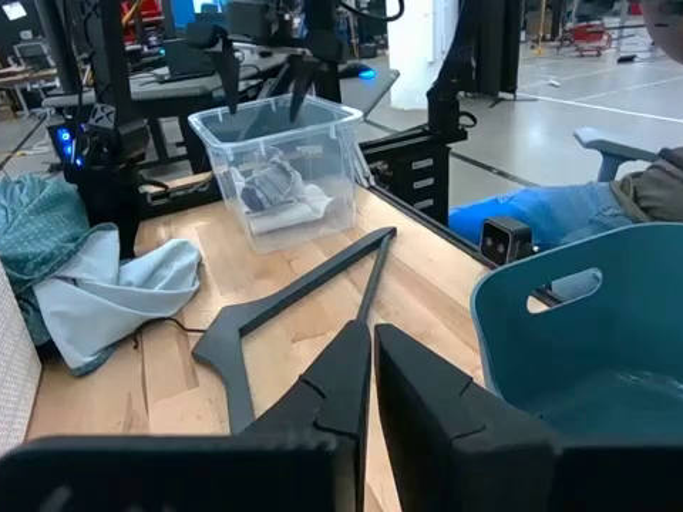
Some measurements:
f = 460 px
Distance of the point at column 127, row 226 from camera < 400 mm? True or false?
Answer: False.
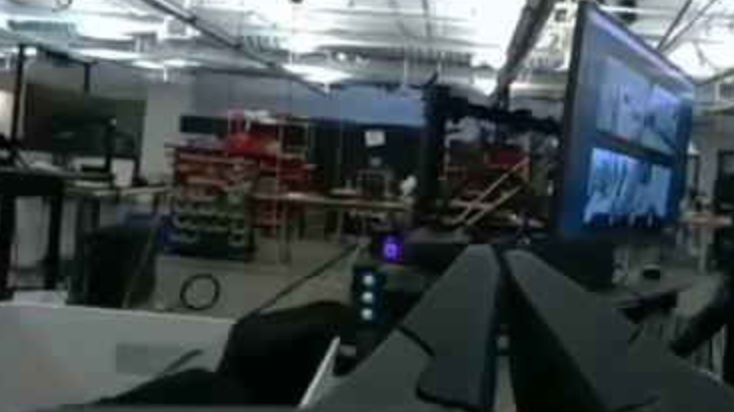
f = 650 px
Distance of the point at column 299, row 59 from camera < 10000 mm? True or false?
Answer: True.
